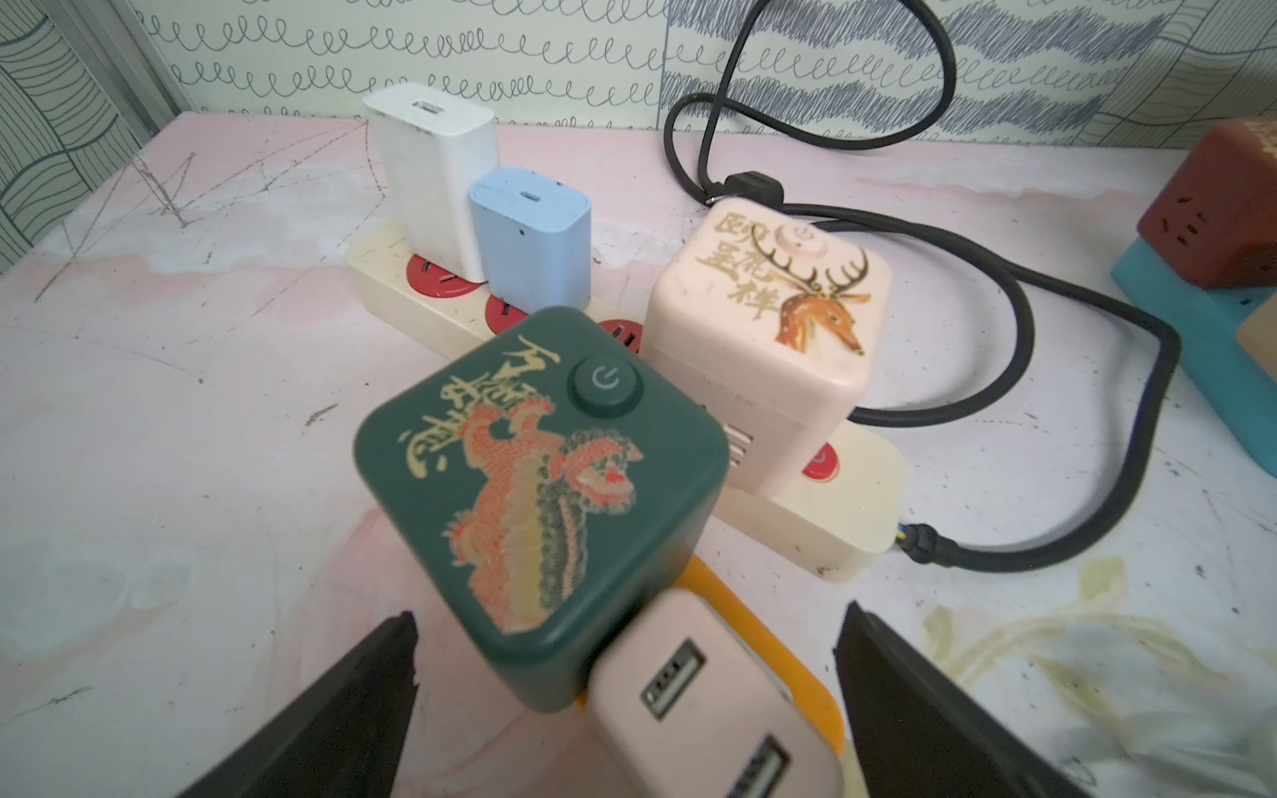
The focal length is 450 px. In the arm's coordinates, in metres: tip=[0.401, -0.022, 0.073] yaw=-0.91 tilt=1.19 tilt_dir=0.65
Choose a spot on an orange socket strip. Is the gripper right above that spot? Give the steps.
Orange socket strip: at (795, 664)
Going straight down, the gripper lands at: (630, 641)
Error right in the image ~ 0.044 m
Error up in the image ~ 0.001 m
Image right, in the arm's axes = (cos(yaw), sin(yaw)) = (cos(-0.91), sin(-0.91)) = (0.614, -0.790)
Image up, in the arm's axes = (-sin(yaw), cos(yaw)) = (0.790, 0.614)
Move = error right * image right + error up * image up = 0.044 * (0.614, -0.790) + 0.001 * (0.790, 0.614) = (0.028, -0.034) m
Target = tip + move = (0.401, -0.022) + (0.028, -0.034) = (0.429, -0.056) m
Length of the move = sqrt(0.028**2 + (-0.034)**2) = 0.044 m
Lined up (within 0.02 m)? 0.044 >= 0.02, so no
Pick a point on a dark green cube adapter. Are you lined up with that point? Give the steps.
Dark green cube adapter: at (539, 483)
Going straight down, the gripper lands at: (630, 641)
Error right in the image ~ -0.017 m
Error up in the image ~ 0.014 m
Image right, in the arm's axes = (cos(yaw), sin(yaw)) = (cos(-0.91), sin(-0.91)) = (0.614, -0.790)
Image up, in the arm's axes = (-sin(yaw), cos(yaw)) = (0.790, 0.614)
Move = error right * image right + error up * image up = -0.017 * (0.614, -0.790) + 0.014 * (0.790, 0.614) = (0.001, 0.022) m
Target = tip + move = (0.401, -0.022) + (0.001, 0.022) = (0.402, 0.000) m
Length of the move = sqrt(0.001**2 + 0.022**2) = 0.022 m
Lined up (within 0.02 m)? 0.022 >= 0.02, so no
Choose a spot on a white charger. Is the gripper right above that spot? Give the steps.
White charger: at (431, 171)
Going straight down, the gripper lands at: (630, 641)
Error right in the image ~ -0.073 m
Error up in the image ~ 0.136 m
Image right, in the arm's axes = (cos(yaw), sin(yaw)) = (cos(-0.91), sin(-0.91)) = (0.614, -0.790)
Image up, in the arm's axes = (-sin(yaw), cos(yaw)) = (0.790, 0.614)
Move = error right * image right + error up * image up = -0.073 * (0.614, -0.790) + 0.136 * (0.790, 0.614) = (0.063, 0.141) m
Target = tip + move = (0.401, -0.022) + (0.063, 0.141) = (0.464, 0.119) m
Length of the move = sqrt(0.063**2 + 0.141**2) = 0.154 m
Lined up (within 0.02 m)? 0.154 >= 0.02, so no
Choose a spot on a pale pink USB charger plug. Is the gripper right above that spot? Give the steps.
Pale pink USB charger plug: at (692, 697)
Going straight down, the gripper lands at: (630, 641)
Error right in the image ~ 0.009 m
Error up in the image ~ -0.012 m
Image right, in the arm's axes = (cos(yaw), sin(yaw)) = (cos(-0.91), sin(-0.91)) = (0.614, -0.790)
Image up, in the arm's axes = (-sin(yaw), cos(yaw)) = (0.790, 0.614)
Move = error right * image right + error up * image up = 0.009 * (0.614, -0.790) + (-0.012) * (0.790, 0.614) = (-0.004, -0.014) m
Target = tip + move = (0.401, -0.022) + (-0.004, -0.014) = (0.397, -0.036) m
Length of the move = sqrt((-0.004)**2 + (-0.014)**2) = 0.015 m
Lined up (within 0.02 m)? 0.015 < 0.02, so yes
